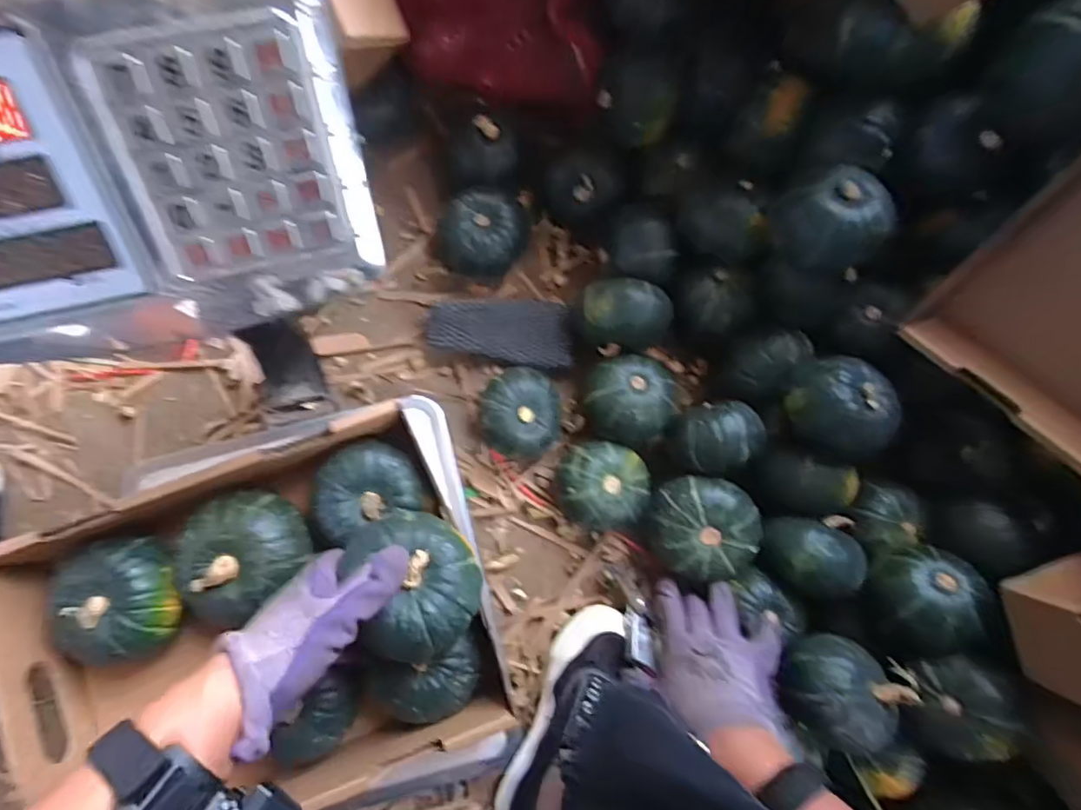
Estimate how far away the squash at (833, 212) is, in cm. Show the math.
Opposite edges: (769, 218), (897, 218)
Actual span ≈ 11.0 cm
Apparent span = 897 - 769 = 128 px
Focal length ≈ 560 px
Distance = focal length × actual span / apparent span = 560 × 11.0 / 128 = 48.1 cm
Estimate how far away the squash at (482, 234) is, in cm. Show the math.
Opposite edges: (436, 233), (530, 233)
Actual span ≈ 10.0 cm
Apparent span = 530 - 436 = 94 px
Distance = focal length × actual span / apparent span = 560 × 10.0 / 94 = 59.6 cm
